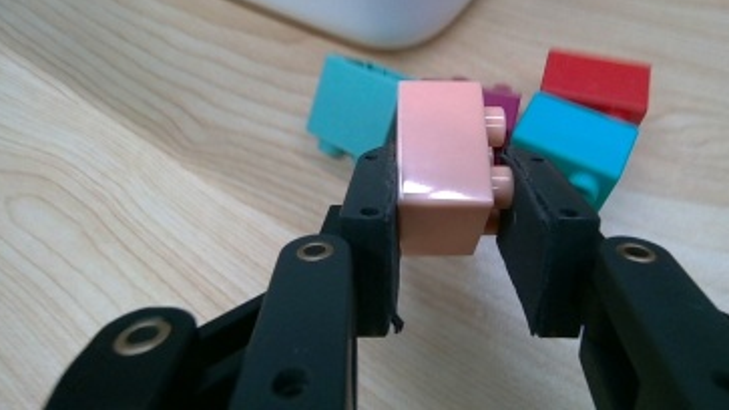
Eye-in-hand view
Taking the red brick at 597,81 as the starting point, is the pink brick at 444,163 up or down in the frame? down
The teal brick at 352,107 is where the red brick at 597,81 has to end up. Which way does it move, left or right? left
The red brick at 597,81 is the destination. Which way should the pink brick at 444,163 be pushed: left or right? right
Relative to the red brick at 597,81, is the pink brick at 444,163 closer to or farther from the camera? closer
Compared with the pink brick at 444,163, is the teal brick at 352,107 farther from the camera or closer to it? farther
